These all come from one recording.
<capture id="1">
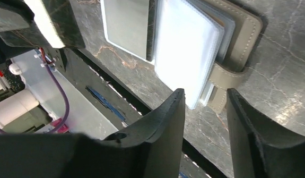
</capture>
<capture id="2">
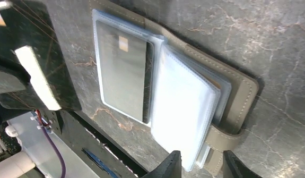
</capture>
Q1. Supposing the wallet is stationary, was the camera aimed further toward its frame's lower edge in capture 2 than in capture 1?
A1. no

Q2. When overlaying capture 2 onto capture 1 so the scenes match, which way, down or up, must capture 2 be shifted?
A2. up

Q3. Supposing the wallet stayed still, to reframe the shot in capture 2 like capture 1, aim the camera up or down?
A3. down

